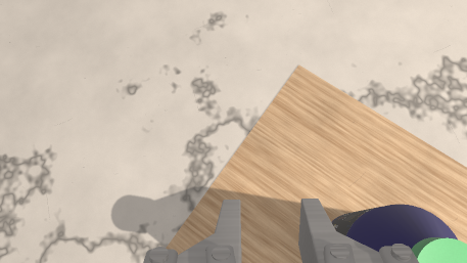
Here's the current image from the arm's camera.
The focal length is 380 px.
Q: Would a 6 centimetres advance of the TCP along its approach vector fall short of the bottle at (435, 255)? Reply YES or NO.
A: NO.
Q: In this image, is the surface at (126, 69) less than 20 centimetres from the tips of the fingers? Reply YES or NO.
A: NO.
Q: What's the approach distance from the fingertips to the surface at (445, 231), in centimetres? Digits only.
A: 6.6
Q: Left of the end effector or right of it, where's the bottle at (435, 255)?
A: right
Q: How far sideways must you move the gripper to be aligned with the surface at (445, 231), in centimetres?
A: right: 10.2
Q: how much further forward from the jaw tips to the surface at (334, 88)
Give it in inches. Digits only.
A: 10.7
